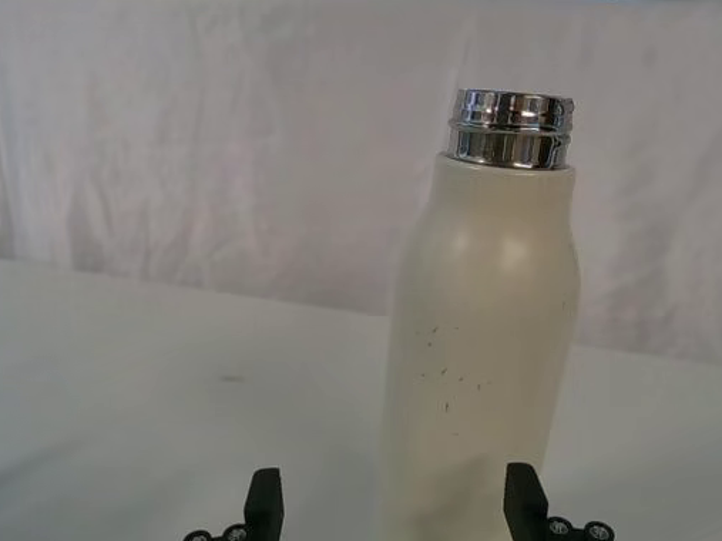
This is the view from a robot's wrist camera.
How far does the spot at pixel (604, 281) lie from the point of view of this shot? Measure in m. 0.551 m
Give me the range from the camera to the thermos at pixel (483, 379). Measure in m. 0.193 m
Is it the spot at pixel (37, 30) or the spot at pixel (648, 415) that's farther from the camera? the spot at pixel (37, 30)
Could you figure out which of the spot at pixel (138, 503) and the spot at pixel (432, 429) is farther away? the spot at pixel (138, 503)
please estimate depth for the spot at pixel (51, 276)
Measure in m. 0.632 m
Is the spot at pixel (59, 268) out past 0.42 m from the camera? yep
